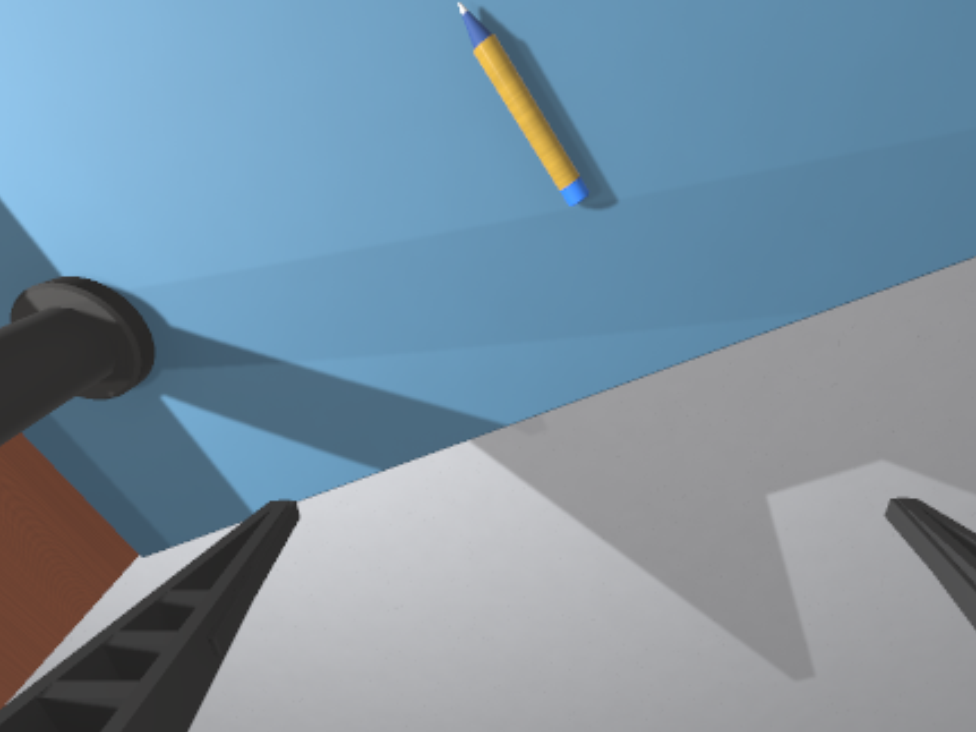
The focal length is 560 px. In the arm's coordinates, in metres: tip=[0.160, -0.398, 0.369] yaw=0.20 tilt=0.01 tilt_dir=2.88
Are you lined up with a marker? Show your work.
Marker: pixel (524, 109)
Going straight down, the gripper lands at: (552, 221)
Error right in the image ≈ -0.017 m
Error up in the image ≈ 0.066 m
Image right, in the arm's axes = (cos(yaw), sin(yaw)) = (cos(0.20), sin(0.20)) = (0.980, 0.199)
Image up, in the arm's axes = (-sin(yaw), cos(yaw)) = (-0.199, 0.980)
Move = error right × image right + error up × image up = -0.017 × (0.980, 0.199) + 0.066 × (-0.199, 0.980) = (-0.030, 0.061) m
New position = tip + move = (0.160, -0.398) + (-0.030, 0.061) = (0.130, -0.337) m
Length of the move = √((-0.030)² + 0.061²) = 0.068 m
Lined up (within 0.02 m)? 0.068 ≥ 0.02, so no
